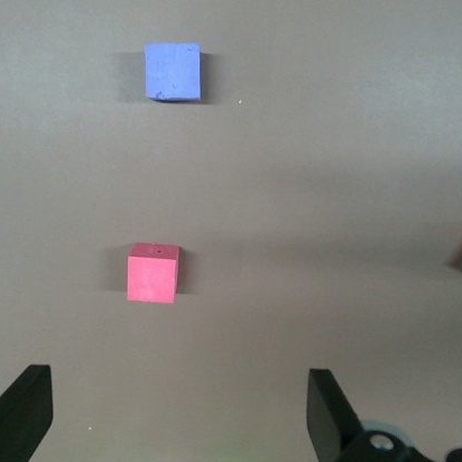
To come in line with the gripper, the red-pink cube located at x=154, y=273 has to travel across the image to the right.
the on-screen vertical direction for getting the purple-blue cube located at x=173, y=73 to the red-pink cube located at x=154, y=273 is down
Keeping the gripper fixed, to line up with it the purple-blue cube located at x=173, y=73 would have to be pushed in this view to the right.
